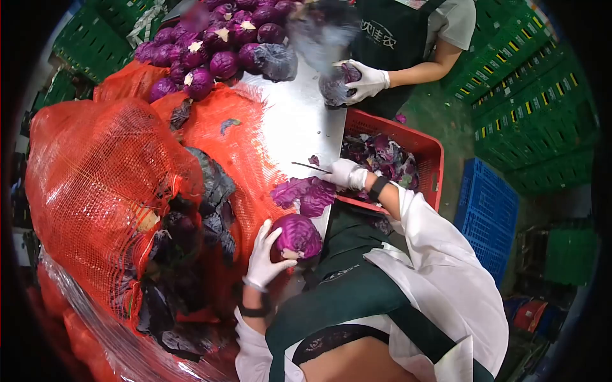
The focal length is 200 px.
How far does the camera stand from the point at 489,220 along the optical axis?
1141 mm

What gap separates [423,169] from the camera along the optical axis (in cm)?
94.2

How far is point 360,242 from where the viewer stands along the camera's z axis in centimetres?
53.8

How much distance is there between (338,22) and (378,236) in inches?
23.13

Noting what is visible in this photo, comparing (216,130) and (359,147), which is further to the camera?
(359,147)

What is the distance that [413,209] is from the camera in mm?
334

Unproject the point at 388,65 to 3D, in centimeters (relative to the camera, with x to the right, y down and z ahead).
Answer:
(27.5, -42.4, 53.4)

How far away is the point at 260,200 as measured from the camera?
0.541 metres

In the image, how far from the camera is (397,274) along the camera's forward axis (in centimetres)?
25.3

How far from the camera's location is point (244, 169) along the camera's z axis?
0.562 m

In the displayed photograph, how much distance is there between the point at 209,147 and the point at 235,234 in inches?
11.26

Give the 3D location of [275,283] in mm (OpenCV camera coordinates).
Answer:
(-93, 269, 501)

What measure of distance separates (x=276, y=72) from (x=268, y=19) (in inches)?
11.98

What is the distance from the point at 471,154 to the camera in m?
1.346

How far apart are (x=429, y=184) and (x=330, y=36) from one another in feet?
2.701

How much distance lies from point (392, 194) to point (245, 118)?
49.3 centimetres

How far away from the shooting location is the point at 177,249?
0.269m

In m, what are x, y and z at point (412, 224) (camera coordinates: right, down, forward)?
(0.191, 0.066, 0.319)

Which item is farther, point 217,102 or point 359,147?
point 359,147

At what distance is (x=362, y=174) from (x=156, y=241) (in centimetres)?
39.1
